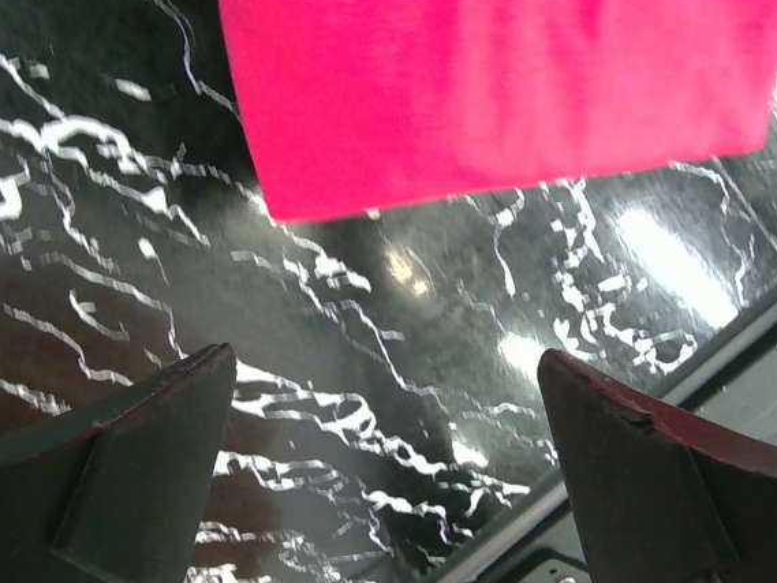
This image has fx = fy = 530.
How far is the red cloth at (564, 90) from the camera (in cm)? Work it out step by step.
Physical size ~ 17.6 cm
Endpoints: (236, 90), (772, 90)
Size in pixels = 772 - 236 = 536 px
Distance = focal length * physical size / size in pixels = 530 * 17.6 / 536 = 17.4 cm
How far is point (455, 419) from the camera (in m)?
0.285
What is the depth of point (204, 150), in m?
0.193
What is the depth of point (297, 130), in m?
0.164
